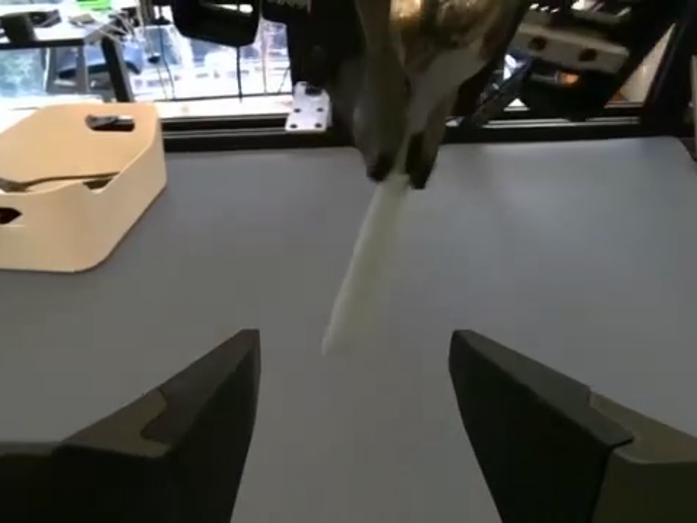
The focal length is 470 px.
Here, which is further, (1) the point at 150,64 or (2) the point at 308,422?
(1) the point at 150,64

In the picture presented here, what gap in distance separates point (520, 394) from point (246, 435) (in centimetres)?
5.1

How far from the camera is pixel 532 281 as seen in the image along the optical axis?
372 mm

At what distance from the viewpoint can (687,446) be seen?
0.203 ft

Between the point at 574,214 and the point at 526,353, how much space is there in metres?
0.192

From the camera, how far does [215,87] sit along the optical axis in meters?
2.534

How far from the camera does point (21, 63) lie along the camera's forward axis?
263.8 cm

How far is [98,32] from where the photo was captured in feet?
5.442

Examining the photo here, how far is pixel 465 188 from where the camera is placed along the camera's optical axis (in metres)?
0.487

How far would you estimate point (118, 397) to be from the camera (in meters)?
0.281

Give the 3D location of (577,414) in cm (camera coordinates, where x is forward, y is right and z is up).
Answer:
(6.9, 3.2, -2.2)

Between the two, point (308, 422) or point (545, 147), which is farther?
point (545, 147)

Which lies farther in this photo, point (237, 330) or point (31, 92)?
point (31, 92)

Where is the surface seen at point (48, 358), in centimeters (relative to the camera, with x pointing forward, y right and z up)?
(30.5, -20.6, -6.6)

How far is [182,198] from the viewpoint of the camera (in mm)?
477

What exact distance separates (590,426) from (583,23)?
0.158m

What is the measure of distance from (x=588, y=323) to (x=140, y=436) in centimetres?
34.0

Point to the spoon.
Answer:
(359, 291)
